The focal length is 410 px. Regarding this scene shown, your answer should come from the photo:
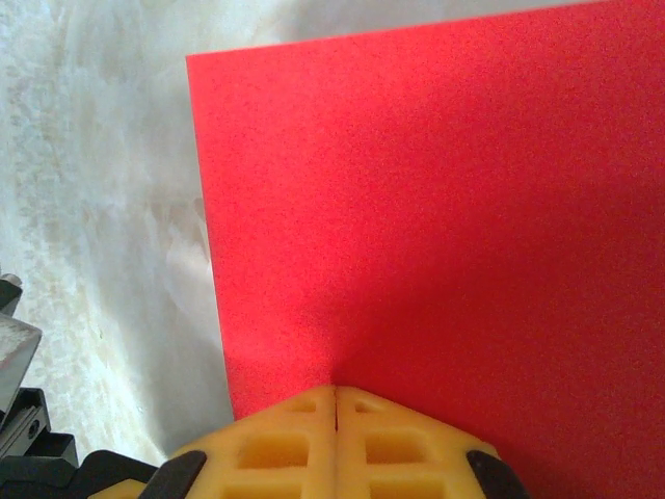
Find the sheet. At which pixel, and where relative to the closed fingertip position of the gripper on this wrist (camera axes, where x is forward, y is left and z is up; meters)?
(436, 208), offset (-0.023, -0.017, 0.043)

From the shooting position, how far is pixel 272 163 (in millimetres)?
93

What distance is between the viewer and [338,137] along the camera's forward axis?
0.08 metres

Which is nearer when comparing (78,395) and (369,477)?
(369,477)

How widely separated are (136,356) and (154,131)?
0.11 metres

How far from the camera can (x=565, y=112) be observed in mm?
57

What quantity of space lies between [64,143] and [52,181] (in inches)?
1.82

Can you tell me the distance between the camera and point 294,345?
3.86 inches

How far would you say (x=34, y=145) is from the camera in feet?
0.98

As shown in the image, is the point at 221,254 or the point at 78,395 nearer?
the point at 221,254

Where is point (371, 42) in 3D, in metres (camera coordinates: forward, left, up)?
(0.074, -0.007, 0.039)

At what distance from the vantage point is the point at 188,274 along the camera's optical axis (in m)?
0.15

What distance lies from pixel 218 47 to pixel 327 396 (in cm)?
10.1

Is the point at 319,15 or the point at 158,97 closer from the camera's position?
the point at 319,15

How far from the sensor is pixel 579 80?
0.181 feet

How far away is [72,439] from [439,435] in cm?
14.7

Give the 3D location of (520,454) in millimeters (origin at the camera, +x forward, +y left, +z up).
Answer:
(70, -33, -35)

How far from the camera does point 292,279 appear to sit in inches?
3.75
